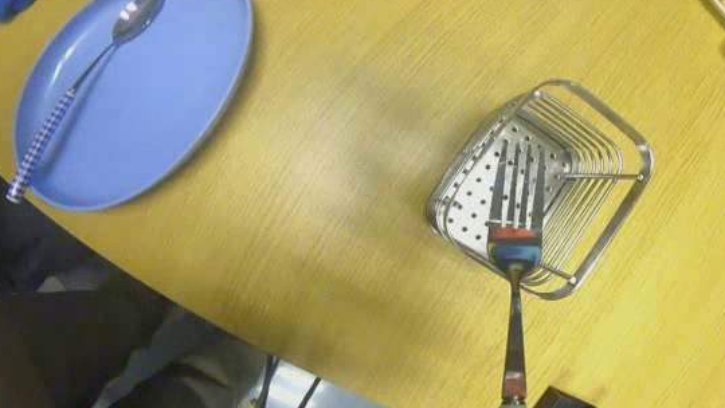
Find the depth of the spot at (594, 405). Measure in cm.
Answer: 26.9cm
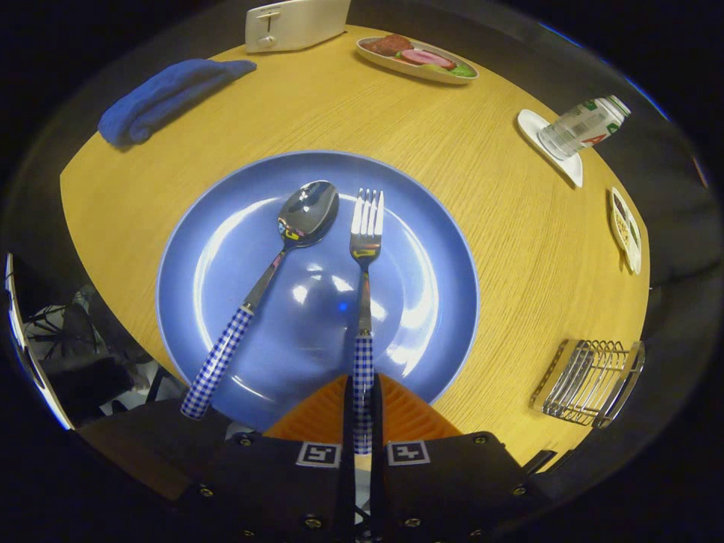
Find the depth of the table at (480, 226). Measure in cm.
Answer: 17.7cm
